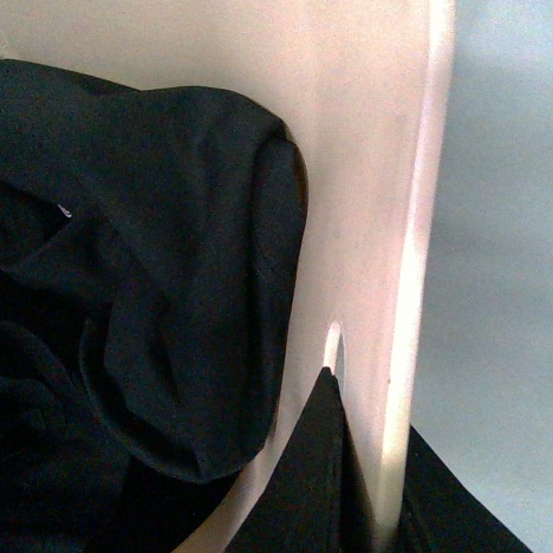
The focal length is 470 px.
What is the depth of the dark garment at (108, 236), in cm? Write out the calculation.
Actual size ≈ 21.2 cm
Edges: (108, 83), (108, 515)
Apparent size = 515 - 83 = 432 px
Depth = focal length · actual size / apparent size = 470 · 21.2 / 432 = 23.1 cm
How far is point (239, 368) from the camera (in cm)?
20.1
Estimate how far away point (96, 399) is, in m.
0.219
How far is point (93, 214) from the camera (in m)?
0.226
